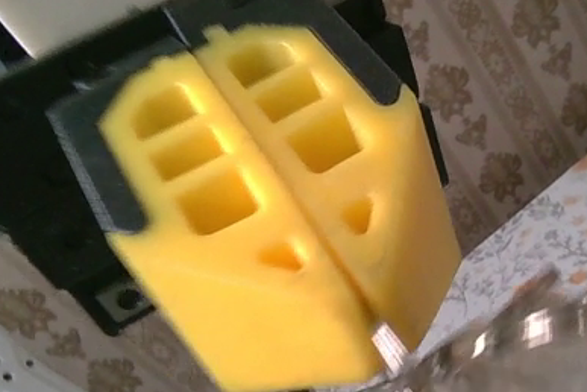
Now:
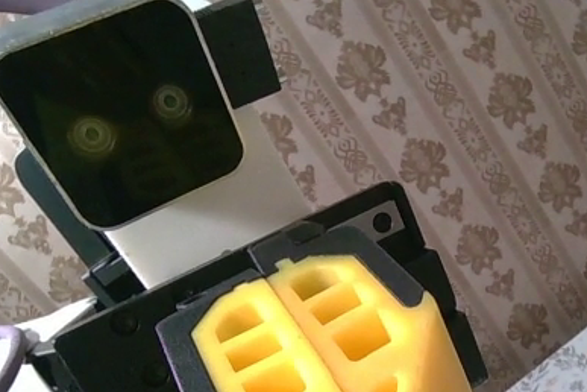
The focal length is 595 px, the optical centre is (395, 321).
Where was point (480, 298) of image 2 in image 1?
[450, 147]
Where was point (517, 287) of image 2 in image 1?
[490, 135]
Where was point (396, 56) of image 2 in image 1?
out of view
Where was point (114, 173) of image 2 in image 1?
moved
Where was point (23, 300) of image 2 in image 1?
out of view
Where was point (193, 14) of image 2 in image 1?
moved
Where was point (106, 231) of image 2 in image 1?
moved
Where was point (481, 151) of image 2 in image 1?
out of view
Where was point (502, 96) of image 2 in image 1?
out of view
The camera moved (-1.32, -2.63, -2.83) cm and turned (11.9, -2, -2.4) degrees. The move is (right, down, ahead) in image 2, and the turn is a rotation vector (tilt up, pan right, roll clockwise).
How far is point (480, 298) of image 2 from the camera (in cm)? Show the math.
Same point in image 1: (450, 147)
Lens distortion: small
With the camera's turn undone = (450, 147) rotated by (-11.9, 2, 2.4) degrees = (473, 278)
Shift in y = 278 - 298 = -20 px
Pixels from centre = 278 - 321 = -43 px
Depth = (focal length · move down - pixels from centre · move ahead) / shift = (595 · (-2.63) - (-43) · (-2.83)) / (-20) = (-1564.85 - 121.69) / (-20) = -1686.54 / (-20) = 84.3 cm
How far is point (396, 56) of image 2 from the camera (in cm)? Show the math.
Same point in image 1: out of view, so can't triangulate
Depth ≈ 72.2 cm
